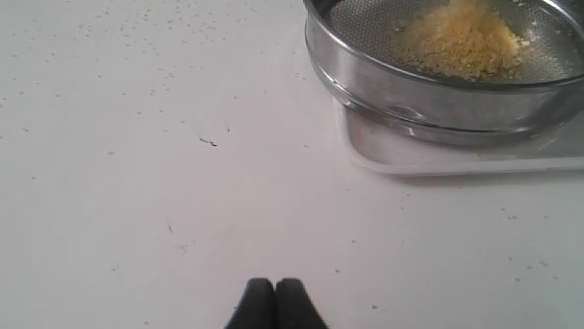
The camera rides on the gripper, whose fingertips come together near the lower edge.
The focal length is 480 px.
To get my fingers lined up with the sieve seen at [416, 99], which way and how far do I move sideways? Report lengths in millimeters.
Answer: 82 mm right
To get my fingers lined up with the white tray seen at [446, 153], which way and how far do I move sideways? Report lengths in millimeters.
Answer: 109 mm right
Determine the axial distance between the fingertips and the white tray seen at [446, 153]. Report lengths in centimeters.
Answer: 18.8 cm
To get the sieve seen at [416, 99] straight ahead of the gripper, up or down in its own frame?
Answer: up
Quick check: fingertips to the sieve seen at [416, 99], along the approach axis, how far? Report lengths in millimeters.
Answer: 171 mm
